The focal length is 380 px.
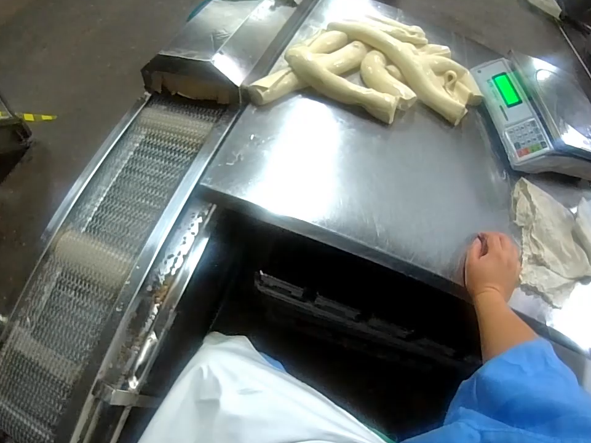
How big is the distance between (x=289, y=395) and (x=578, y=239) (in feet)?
2.071

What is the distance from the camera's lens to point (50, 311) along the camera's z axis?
1.544ft

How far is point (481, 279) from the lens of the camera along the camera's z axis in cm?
50.9

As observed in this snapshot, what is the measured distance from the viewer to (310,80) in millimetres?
659

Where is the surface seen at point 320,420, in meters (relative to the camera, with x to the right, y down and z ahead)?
(0.042, 0.276, 0.477)

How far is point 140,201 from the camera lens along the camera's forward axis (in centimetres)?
57.5

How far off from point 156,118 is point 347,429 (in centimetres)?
62.4

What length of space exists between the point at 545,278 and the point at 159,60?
0.788m

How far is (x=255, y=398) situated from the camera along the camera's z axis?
51.5cm

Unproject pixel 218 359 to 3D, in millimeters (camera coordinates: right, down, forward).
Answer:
(-125, 228, 585)

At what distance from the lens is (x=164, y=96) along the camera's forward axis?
2.225 feet

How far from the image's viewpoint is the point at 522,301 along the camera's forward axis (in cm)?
54.3

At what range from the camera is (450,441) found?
0.224m

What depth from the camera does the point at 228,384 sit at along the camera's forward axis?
541mm

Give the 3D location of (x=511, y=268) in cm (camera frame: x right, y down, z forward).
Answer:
(34.2, 6.0, 52.0)
